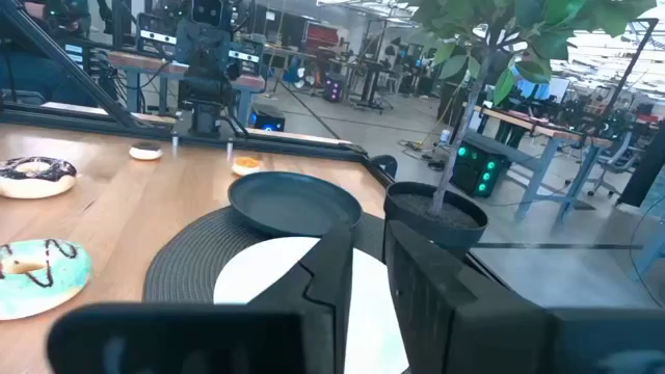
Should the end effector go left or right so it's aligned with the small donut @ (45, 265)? Left
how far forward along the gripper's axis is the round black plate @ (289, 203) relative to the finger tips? Roughly 38.9 cm
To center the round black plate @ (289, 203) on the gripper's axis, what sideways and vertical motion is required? Left 8.0 cm; down 15.4 cm
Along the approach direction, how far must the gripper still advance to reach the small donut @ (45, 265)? Roughly 14.6 cm
